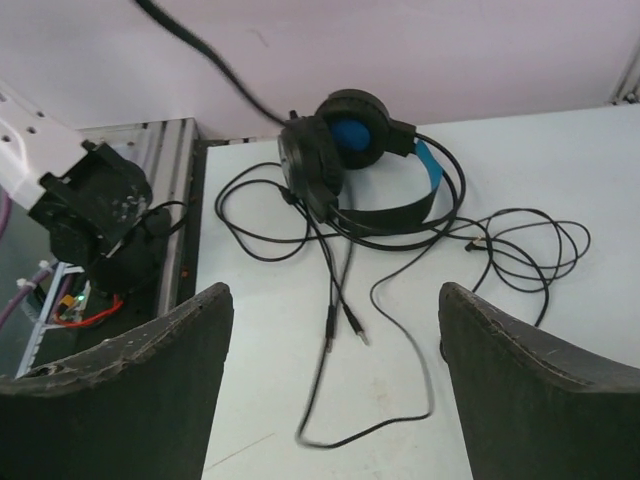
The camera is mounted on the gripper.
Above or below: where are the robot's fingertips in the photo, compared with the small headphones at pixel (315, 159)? Below
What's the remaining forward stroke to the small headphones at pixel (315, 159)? ~28.3 cm
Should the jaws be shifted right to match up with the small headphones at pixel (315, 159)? No
